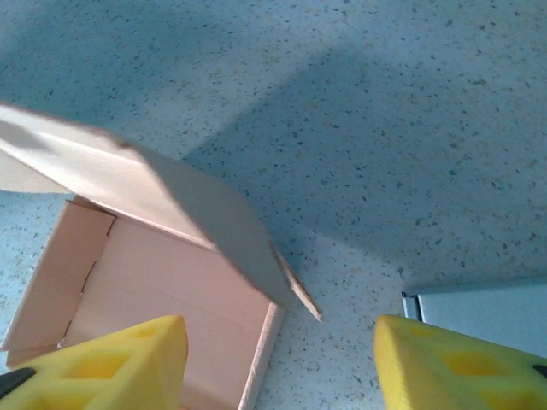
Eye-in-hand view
Input: From where this photo was taken, how far away is the box at (162, 290)?
Output: 23.2 centimetres.
Input: From where this photo was taken, how far away is the spot at pixel (505, 141)?
Output: 19.9 centimetres.
Input: From where this photo was taken, how far away is the spot at pixel (160, 304)?
Output: 23.1 centimetres.
Input: From where this photo was taken, how far away is the spot at pixel (228, 67)?
Output: 25.2 centimetres.
Input: From where this photo was taken, how far away is the spot at pixel (370, 227)?
Output: 20.8 centimetres.
Input: From where this photo was taken, how far away is the spot at pixel (234, 299)?
Output: 21.9 centimetres.
